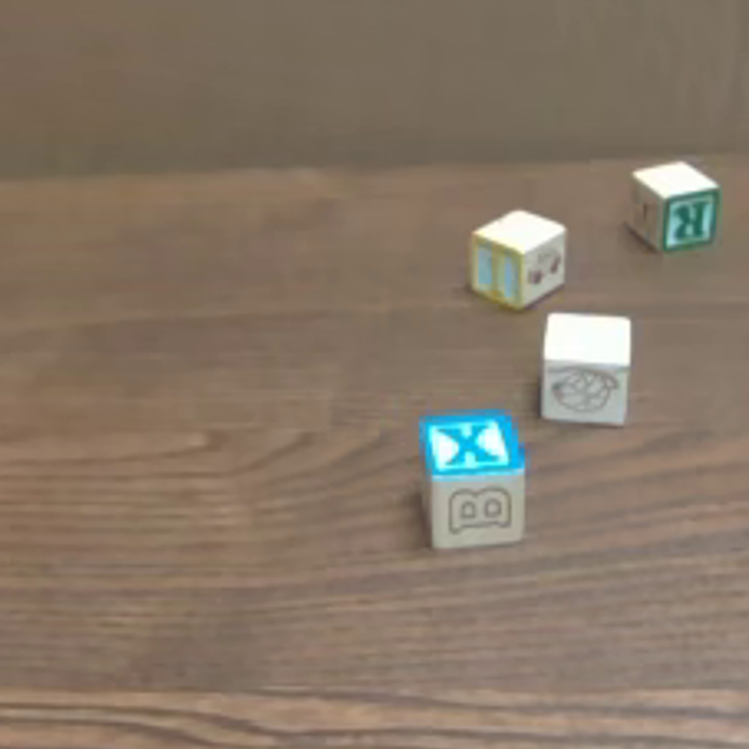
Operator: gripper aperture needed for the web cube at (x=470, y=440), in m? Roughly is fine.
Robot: About 0.03 meters.
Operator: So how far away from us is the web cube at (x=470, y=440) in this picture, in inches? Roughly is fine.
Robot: About 14 inches.
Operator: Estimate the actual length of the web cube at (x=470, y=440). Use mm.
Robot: About 42 millimeters.
